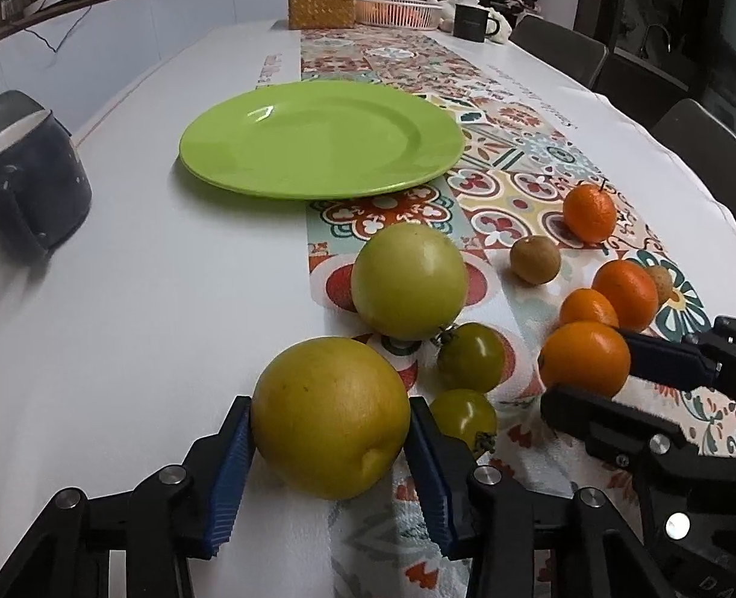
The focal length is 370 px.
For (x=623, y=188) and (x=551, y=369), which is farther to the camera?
(x=623, y=188)

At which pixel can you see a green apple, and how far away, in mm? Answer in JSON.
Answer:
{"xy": [409, 280], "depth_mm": 137}

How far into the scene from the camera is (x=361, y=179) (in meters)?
0.22

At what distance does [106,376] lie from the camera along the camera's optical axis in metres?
0.14

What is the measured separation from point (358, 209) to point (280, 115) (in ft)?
0.51

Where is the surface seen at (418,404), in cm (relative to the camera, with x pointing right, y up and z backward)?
(1.6, -3.3, -11.2)

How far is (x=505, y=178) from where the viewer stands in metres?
0.26

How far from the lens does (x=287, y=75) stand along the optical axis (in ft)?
1.35

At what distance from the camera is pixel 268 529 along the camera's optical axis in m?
0.11

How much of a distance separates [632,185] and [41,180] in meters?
0.50

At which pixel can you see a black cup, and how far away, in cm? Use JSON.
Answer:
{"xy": [473, 21], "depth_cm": 70.1}

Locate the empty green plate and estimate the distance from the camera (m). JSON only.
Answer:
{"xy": [321, 140], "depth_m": 0.271}

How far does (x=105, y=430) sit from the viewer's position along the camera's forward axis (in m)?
0.12

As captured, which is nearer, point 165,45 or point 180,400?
point 180,400

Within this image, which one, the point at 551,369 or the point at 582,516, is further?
the point at 551,369

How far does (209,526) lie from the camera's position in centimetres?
5.9

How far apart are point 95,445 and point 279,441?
0.317ft

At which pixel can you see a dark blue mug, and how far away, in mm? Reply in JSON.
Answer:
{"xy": [26, 191], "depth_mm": 148}

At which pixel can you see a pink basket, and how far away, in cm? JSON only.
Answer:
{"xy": [397, 12], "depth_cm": 72.5}

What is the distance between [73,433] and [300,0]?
3.015ft

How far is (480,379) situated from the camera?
0.13 m

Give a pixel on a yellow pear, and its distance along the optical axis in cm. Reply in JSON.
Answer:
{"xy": [330, 417], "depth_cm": 8.9}

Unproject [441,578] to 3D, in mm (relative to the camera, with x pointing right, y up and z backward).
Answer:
(28, -95, -100)
